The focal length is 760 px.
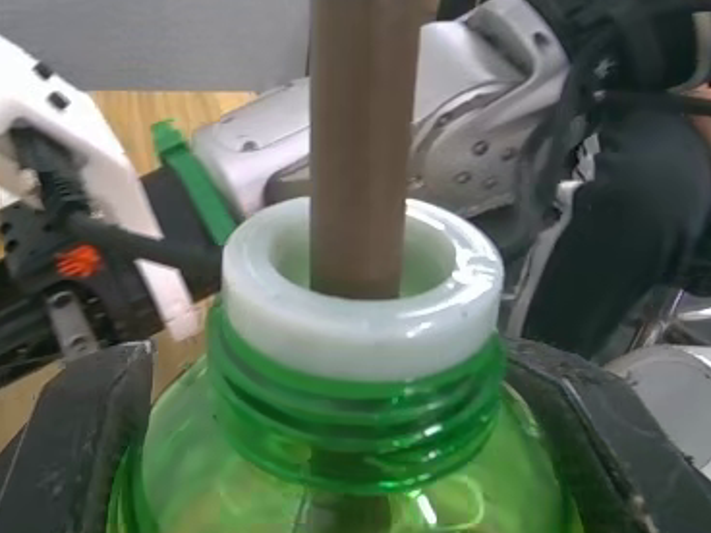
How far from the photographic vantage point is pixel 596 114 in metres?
0.27

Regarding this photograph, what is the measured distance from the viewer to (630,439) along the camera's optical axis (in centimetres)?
7.2

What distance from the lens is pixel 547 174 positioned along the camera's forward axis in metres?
0.26

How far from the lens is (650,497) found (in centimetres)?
6.6

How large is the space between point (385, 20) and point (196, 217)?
0.614 ft

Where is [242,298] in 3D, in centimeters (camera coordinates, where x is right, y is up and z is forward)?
(-0.9, -0.2, 6.1)

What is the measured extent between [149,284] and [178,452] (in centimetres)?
14.4

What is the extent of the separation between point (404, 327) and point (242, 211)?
184 mm

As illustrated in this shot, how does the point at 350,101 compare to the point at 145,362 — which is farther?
the point at 145,362

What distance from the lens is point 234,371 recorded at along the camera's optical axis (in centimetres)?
6.2

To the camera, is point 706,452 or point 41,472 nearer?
point 41,472

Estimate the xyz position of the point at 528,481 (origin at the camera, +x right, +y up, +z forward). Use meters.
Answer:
(0.015, -0.019, 0.069)

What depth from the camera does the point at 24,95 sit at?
188 mm

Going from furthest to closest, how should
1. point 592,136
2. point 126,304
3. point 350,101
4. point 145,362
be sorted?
point 592,136 → point 126,304 → point 145,362 → point 350,101

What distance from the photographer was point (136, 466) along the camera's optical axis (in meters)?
0.07

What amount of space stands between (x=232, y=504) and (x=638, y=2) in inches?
9.32

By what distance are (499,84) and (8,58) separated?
143 millimetres

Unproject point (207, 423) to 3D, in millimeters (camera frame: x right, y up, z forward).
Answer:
(-13, -14, 65)

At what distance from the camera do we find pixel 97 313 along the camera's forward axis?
205 mm

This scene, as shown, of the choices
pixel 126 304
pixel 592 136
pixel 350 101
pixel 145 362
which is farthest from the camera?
pixel 592 136

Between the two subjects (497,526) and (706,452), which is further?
(706,452)

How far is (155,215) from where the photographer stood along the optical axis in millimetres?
235
